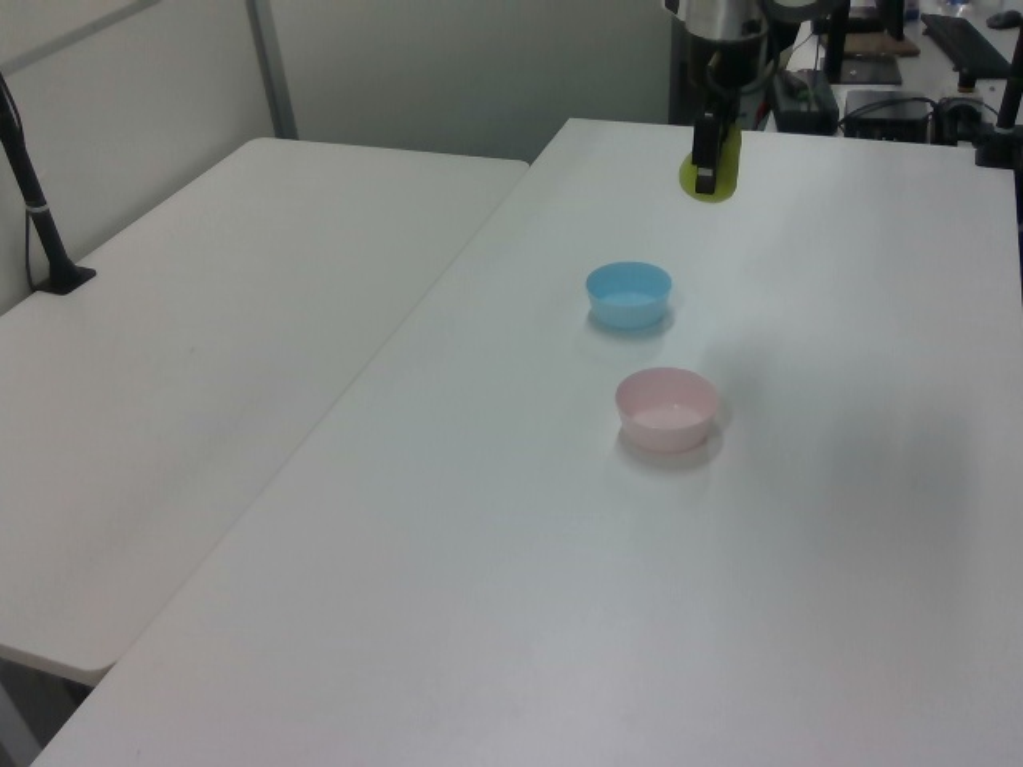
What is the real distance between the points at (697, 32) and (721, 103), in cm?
7.9
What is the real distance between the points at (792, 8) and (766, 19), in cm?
13.8
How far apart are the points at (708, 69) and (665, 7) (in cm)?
9.9
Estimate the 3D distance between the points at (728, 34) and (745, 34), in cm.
1.8
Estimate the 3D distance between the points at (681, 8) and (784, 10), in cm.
17.5
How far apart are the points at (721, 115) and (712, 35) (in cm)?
8.9
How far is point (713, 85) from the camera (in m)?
1.036
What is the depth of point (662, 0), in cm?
107.1
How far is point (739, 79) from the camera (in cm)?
103.1
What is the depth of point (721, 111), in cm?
104.9
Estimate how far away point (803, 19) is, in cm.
88.6
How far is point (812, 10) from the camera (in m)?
0.870
